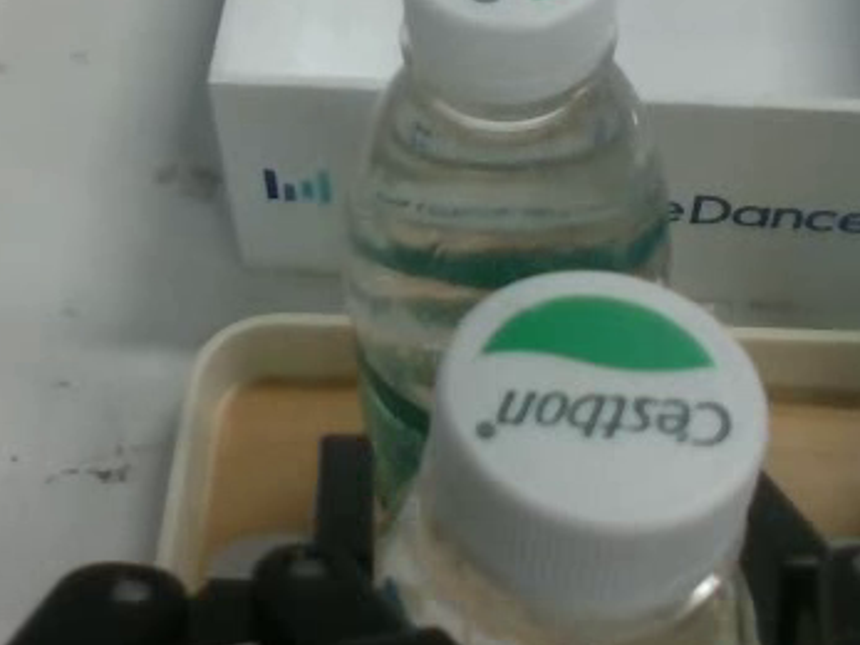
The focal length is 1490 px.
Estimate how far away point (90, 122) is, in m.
0.454
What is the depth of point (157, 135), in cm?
44.8
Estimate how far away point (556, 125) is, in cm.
23.2
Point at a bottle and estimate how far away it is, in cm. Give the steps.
Pixel: (511, 162)
Edges: (347, 216), (660, 166)
Apparent size = √((660 - 347)² + (216 - 166)²) = 317 px
Real size ≈ 5.4 cm
Depth = focal length · real size / apparent size = 1490 · 5.4 / 317 = 25.4 cm
